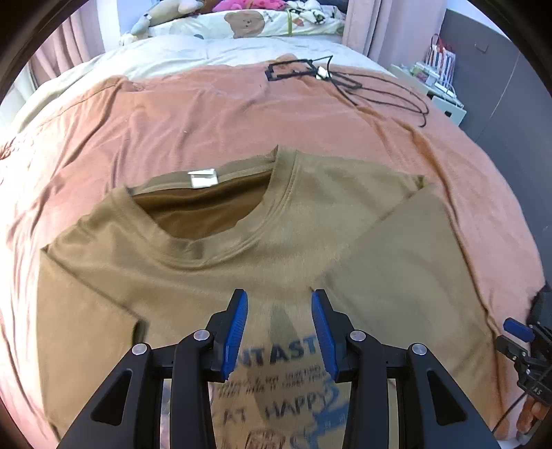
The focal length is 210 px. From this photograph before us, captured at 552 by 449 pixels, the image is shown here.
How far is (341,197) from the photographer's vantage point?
0.637 ft

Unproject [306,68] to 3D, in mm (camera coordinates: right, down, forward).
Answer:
(64, -373, 353)

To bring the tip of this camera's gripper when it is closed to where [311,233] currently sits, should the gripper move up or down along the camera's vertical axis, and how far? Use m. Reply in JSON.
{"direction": "up", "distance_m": 0.039}

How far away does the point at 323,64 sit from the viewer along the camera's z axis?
367mm

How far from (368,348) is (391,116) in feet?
1.104

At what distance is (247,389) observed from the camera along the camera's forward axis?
0.124 metres

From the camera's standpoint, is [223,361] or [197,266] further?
[197,266]

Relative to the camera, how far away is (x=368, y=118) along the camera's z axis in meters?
0.253

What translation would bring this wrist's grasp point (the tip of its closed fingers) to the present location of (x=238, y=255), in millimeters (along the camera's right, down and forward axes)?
(-31, -21, 39)

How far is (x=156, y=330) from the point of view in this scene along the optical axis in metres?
0.137

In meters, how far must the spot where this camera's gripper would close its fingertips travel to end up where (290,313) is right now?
0.033

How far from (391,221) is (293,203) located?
100 millimetres

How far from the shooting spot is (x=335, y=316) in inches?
3.51

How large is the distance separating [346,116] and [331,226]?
0.609 ft

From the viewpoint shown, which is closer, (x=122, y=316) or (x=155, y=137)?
(x=122, y=316)

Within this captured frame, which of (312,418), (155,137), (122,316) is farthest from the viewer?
(155,137)

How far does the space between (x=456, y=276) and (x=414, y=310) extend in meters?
0.076

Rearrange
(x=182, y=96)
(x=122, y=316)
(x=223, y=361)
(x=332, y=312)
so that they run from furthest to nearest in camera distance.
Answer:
1. (x=182, y=96)
2. (x=122, y=316)
3. (x=332, y=312)
4. (x=223, y=361)

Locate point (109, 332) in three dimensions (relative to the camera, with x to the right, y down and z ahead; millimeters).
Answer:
(-145, 81, 128)

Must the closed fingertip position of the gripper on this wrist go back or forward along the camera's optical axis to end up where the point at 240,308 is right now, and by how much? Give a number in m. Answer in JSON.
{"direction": "back", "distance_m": 0.030}

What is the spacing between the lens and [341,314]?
0.297 feet

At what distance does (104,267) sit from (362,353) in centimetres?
21.4

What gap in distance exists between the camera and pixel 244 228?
179mm

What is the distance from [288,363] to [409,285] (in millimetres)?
125

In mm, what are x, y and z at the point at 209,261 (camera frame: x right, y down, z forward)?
(-55, 18, 165)

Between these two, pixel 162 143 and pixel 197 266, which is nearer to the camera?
pixel 197 266

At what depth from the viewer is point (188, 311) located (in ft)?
0.483
